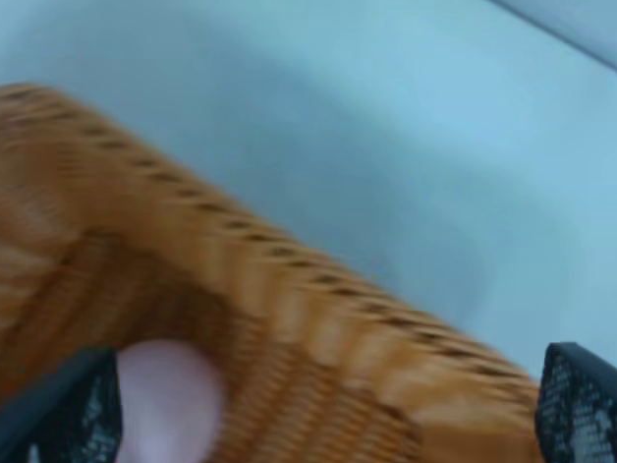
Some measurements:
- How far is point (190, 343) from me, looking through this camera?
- approx. 31.5cm
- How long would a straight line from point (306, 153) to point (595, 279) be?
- approx. 17.7cm
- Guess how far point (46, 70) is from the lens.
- approx. 33.9cm
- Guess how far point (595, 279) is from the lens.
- approx. 33.4cm
